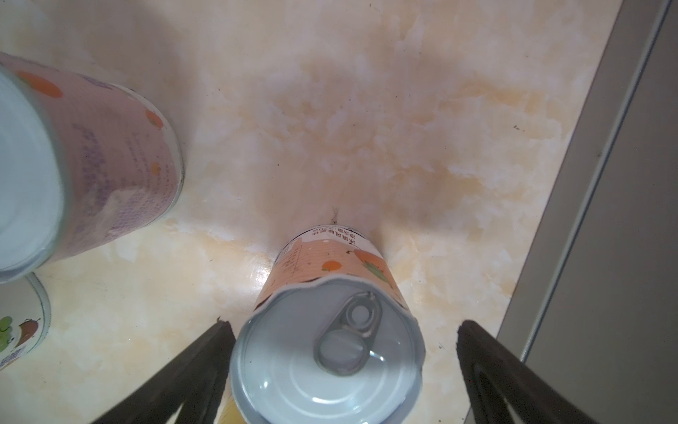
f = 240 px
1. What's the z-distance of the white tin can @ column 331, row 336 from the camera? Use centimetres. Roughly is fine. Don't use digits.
Nine centimetres.
